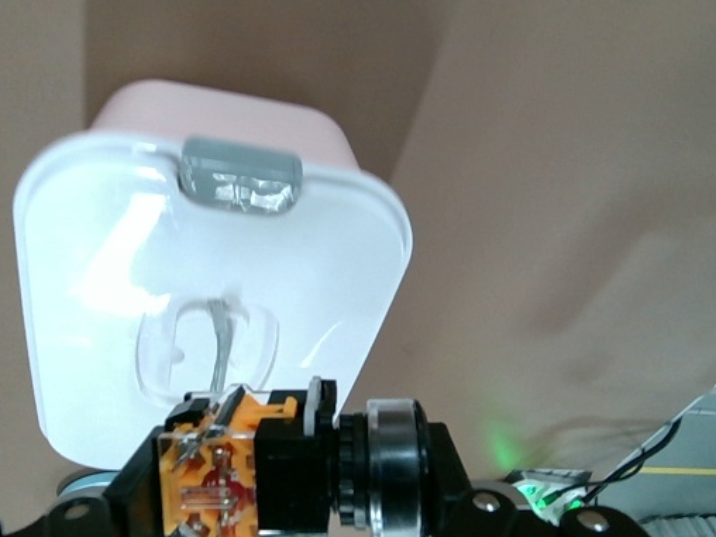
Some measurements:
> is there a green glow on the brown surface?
yes, there is
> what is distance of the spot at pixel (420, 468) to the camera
~0.134 m.
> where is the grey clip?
it's on the edge of the white lid, next to the pink side of the container.
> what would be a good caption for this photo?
a robot gripper in front of a pink container with a shiny white lid.
